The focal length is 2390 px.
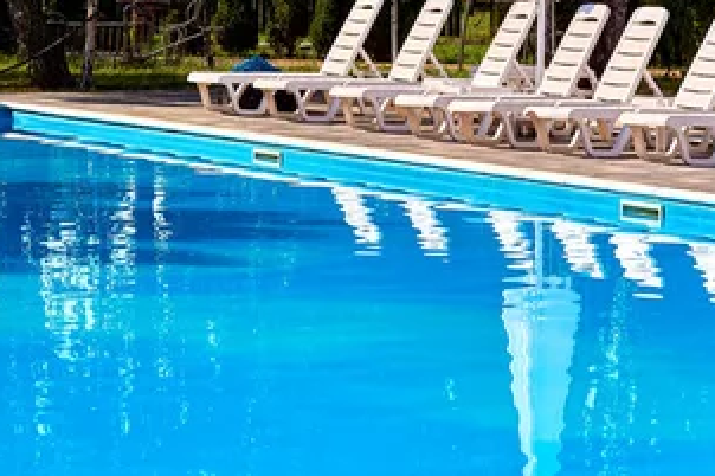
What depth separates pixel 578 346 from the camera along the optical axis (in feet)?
28.2

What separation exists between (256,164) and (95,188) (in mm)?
1549

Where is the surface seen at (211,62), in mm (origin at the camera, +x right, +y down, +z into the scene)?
(-1391, -1675, 22855)

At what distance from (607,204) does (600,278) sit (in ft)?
7.27

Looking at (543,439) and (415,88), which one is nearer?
(543,439)

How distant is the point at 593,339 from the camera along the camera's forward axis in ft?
28.7

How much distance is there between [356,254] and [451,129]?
471 cm

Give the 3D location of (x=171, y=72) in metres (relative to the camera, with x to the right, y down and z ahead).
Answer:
(-1.81, -1.61, 23.26)

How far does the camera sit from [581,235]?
1179 centimetres

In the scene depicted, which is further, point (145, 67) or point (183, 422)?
point (145, 67)

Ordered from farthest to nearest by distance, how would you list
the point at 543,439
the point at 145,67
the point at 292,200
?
the point at 145,67
the point at 292,200
the point at 543,439

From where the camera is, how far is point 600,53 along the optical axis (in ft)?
61.3

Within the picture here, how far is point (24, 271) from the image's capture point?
10.6m

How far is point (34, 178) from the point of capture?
14844 millimetres

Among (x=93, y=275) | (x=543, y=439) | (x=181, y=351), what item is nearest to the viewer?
(x=543, y=439)

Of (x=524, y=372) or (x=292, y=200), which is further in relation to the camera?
(x=292, y=200)

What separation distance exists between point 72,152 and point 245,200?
337 centimetres

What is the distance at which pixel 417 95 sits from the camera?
15.9 metres

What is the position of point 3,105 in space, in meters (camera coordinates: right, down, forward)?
(-2.74, -1.03, 18.59)

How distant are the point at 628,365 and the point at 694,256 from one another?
2.80 metres

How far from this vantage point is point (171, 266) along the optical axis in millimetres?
10812

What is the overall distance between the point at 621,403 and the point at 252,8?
14085 millimetres

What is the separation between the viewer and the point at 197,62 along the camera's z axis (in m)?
24.3
